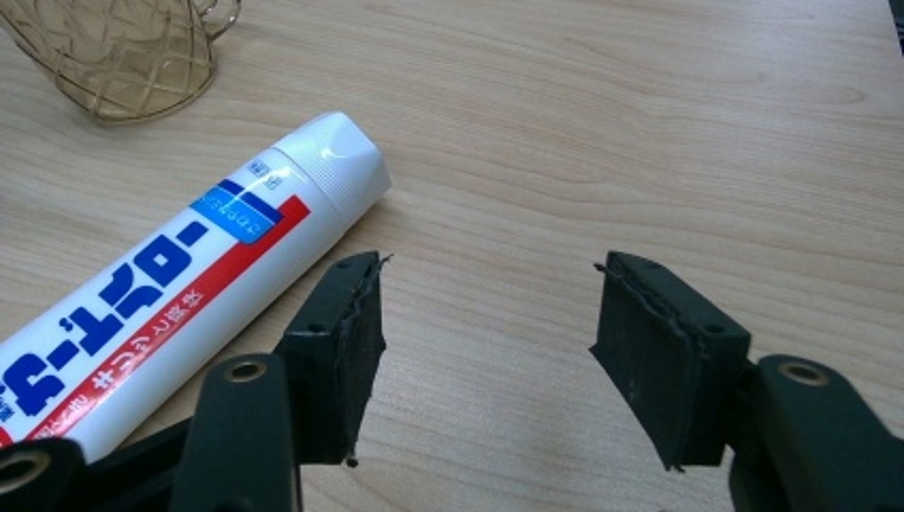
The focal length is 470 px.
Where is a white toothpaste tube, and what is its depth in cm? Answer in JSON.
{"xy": [107, 353], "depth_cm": 12.9}
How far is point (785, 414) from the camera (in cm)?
5.7
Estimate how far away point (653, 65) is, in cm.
23.0
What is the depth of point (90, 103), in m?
0.21
